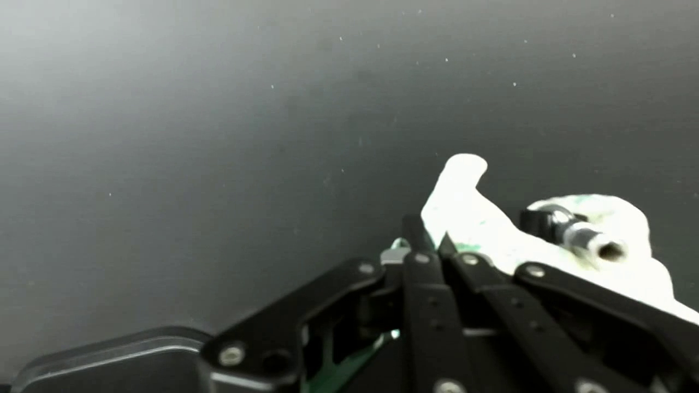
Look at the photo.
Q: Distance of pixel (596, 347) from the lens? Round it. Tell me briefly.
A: Depth: 11 cm.
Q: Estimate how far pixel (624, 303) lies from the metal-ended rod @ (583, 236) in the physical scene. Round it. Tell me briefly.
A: roughly 7 cm
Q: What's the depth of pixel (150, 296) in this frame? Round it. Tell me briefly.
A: 41 cm.
